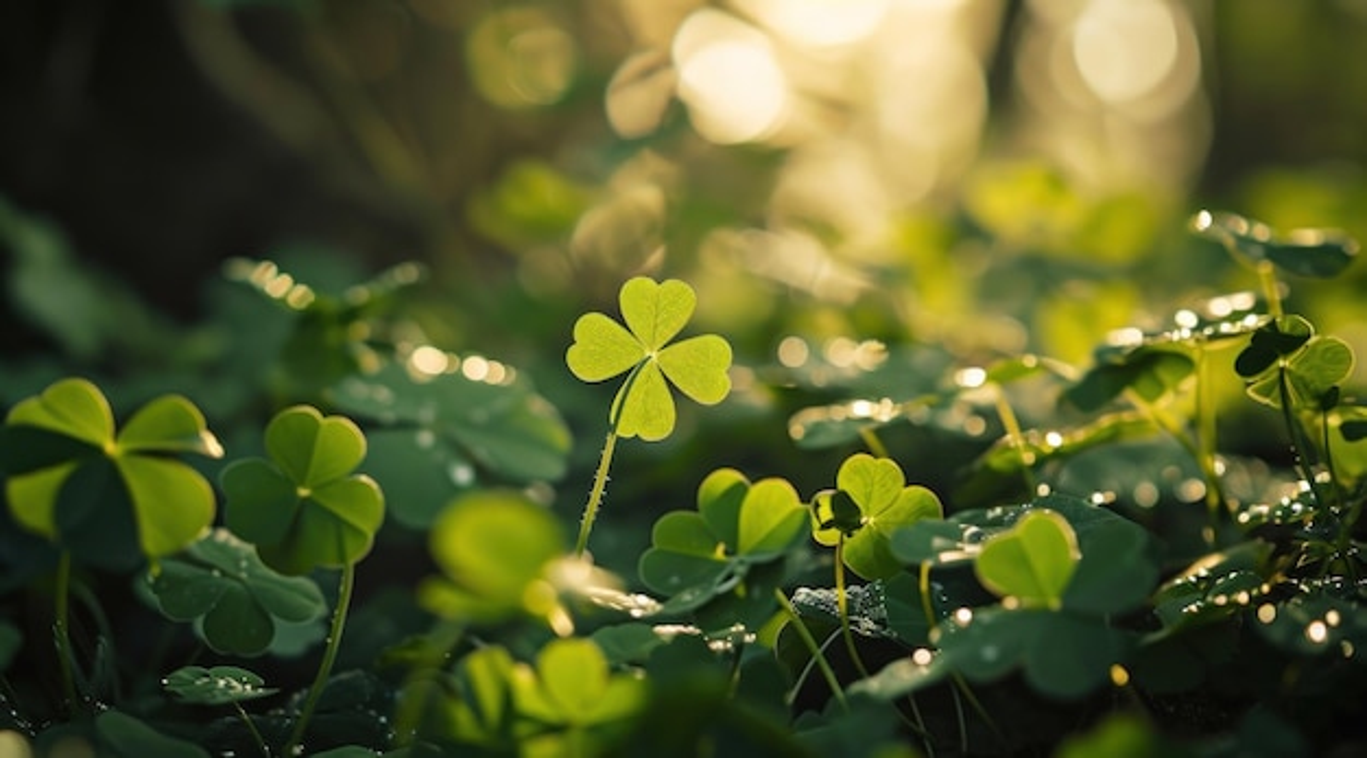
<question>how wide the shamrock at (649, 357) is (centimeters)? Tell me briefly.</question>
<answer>About 2.3 centimetres across.</answer>
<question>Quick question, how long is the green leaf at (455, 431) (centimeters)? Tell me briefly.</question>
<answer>Somewhere around 5.0 centimetres.</answer>
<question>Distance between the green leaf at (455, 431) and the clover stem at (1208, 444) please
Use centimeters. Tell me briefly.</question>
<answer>~15.2 centimetres</answer>
